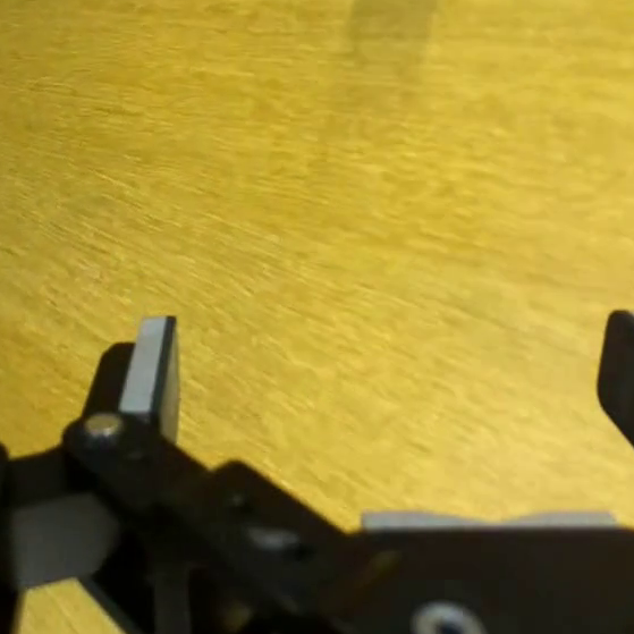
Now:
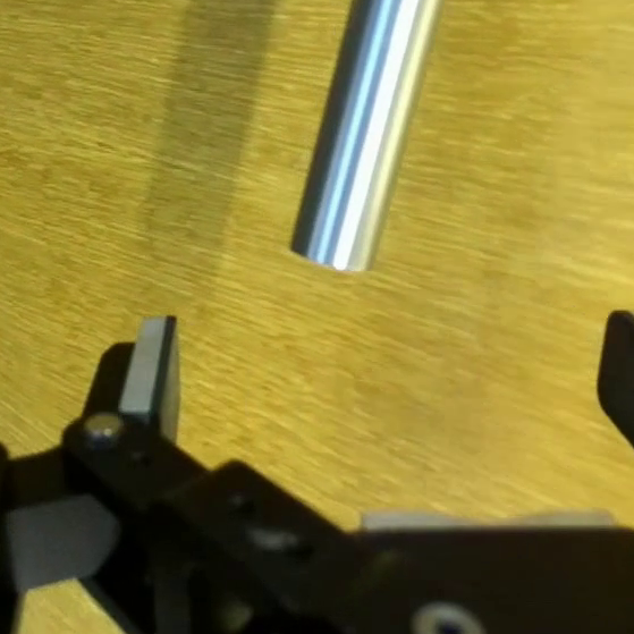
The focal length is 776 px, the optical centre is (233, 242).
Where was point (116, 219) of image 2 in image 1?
[322, 39]
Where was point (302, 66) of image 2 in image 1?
out of view
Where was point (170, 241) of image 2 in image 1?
[377, 45]
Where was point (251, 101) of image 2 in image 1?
out of view
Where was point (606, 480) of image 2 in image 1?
out of view
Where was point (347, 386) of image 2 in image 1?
[547, 126]
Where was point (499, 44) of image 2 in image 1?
out of view
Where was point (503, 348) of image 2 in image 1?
out of view
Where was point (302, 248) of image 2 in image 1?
out of view
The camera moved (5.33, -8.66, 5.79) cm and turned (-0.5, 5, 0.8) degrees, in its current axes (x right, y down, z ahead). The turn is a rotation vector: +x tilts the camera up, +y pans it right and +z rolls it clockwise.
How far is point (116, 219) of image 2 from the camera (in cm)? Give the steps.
Same point in image 1: (322, 39)
Lens distortion: small
With the camera's turn undone = (322, 39) rotated by (0.5, -5, -0.8) degrees = (251, 32)
Disparity in y = 32 − 219 = -187 px
Pixels from centre = 32 − 242 = -210 px
Depth = (focal length × move down − pixels from centre × move ahead) ÷ disparity = (776 × (-8.66) − (-210) × 5.79) ÷ (-187) = (-6720.16 − (-1215.9)) ÷ (-187) = -5504.26 ÷ (-187) = 29.4 cm
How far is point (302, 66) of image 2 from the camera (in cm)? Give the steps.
Same point in image 1: out of view, so can't triangulate
Depth by eye ≈ 24.0 cm
